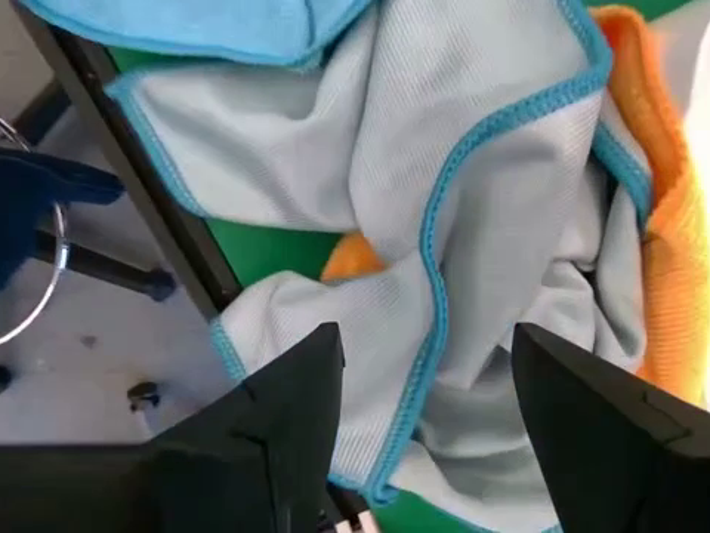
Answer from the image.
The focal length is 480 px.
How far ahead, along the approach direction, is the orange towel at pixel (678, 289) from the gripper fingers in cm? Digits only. 4.4
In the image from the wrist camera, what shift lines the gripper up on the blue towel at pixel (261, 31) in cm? 5.0 left, 7.2 up
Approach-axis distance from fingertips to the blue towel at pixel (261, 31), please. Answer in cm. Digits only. 6.9
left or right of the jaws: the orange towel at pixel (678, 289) right
